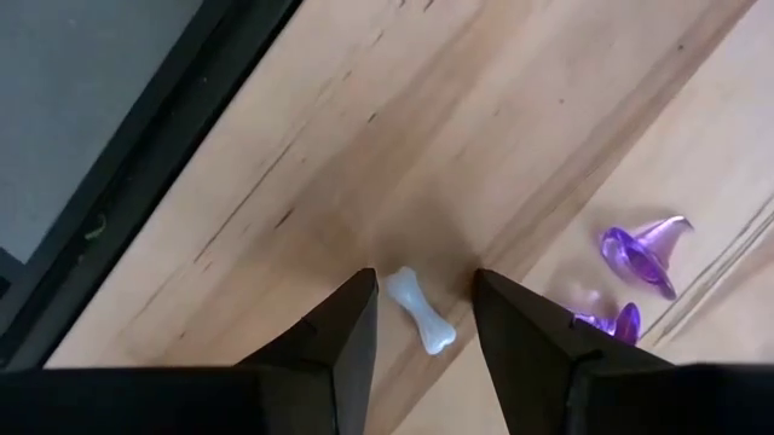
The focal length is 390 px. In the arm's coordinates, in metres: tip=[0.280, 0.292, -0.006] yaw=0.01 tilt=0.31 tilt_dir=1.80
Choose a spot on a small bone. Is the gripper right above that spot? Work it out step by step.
Small bone: pixel (421, 311)
Spot straight below the gripper: (432, 283)
Offset right in the picture: about -0.003 m
Offset up in the picture: about -0.008 m
Picture right, in the arm's axes = (cos(yaw), sin(yaw)) = (cos(0.01), sin(0.01)) = (1.000, 0.010)
Picture up, in the arm's axes = (-sin(yaw), cos(yaw)) = (-0.010, 1.000)
Move = offset right * picture right + offset up * picture up = -0.003 * (1.000, 0.010) + (-0.008) * (-0.010, 1.000) = (-0.003, -0.008) m
Goal = tip + move = (0.280, 0.292) + (-0.003, -0.008) = (0.277, 0.284) m
Distance to move = sqrt((-0.003)^2 + (-0.008)^2) = 0.009 m
Lined up (within 0.02 m)? 0.009 < 0.02, so yes
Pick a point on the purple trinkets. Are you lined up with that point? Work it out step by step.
Purple trinkets: pixel (640, 256)
Spot straight below the gripper: (432, 283)
Offset right in the picture: about 0.056 m
Offset up in the picture: about 0.008 m
Picture right, in the arm's axes = (cos(yaw), sin(yaw)) = (cos(0.01), sin(0.01)) = (1.000, 0.010)
Picture up, in the arm's axes = (-sin(yaw), cos(yaw)) = (-0.010, 1.000)
Move = offset right * picture right + offset up * picture up = 0.056 * (1.000, 0.010) + 0.008 * (-0.010, 1.000) = (0.056, 0.009) m
Goal = tip + move = (0.280, 0.292) + (0.056, 0.009) = (0.336, 0.301) m
Distance to move = sqrt(0.056^2 + 0.009^2) = 0.057 m
Lined up (within 0.02 m)? 0.057 >= 0.02, so no
